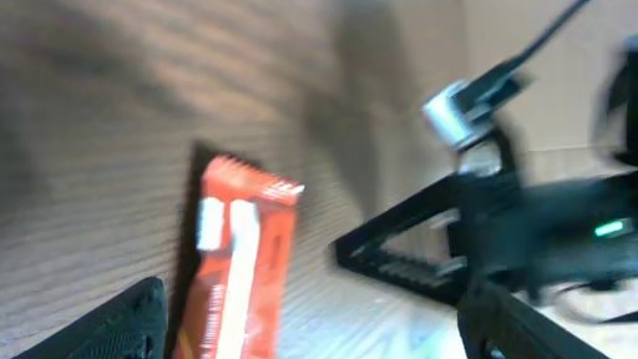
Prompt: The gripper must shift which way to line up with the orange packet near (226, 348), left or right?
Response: Pretty sure it's left.

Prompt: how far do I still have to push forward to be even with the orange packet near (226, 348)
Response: Roughly 1.5 inches ahead of the tips.

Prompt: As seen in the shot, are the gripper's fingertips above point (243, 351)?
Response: Yes.

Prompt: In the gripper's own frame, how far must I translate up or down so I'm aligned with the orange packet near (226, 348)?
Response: It's 2.6 inches down.

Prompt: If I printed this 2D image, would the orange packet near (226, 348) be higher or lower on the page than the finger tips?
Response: In the 2D image, the orange packet near (226, 348) appears lower than the finger tips.

